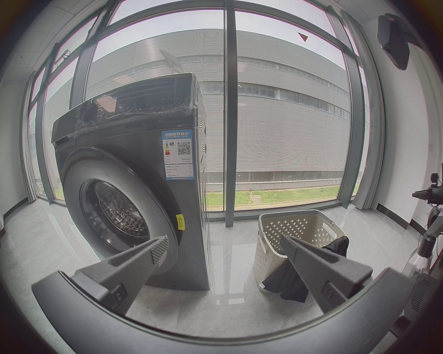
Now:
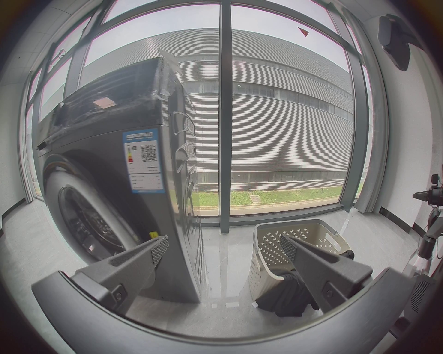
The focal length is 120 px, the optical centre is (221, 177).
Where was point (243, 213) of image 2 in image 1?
[246, 209]
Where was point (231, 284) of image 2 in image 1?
[237, 272]
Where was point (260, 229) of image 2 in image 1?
[263, 218]
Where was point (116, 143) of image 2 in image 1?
[154, 139]
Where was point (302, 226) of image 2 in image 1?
[301, 217]
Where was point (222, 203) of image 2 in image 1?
[227, 200]
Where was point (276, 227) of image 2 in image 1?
[278, 217]
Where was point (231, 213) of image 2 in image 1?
[235, 208]
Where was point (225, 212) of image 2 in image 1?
[230, 207]
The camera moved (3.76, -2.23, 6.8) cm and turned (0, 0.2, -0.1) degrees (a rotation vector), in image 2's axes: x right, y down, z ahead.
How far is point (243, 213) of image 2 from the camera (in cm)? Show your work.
Same point in image 1: (246, 209)
Lens distortion: small
With the camera's turn undone = (246, 209) rotated by (0, -0.2, 0.1) degrees = (246, 209)
Disparity in y = 209 - 213 = -4 px, too small to triangulate
Estimated depth ~ 101.1 cm
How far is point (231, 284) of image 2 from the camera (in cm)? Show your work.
Same point in image 1: (237, 272)
Lens distortion: too large to triangulate
Estimated depth ~ 49.4 cm
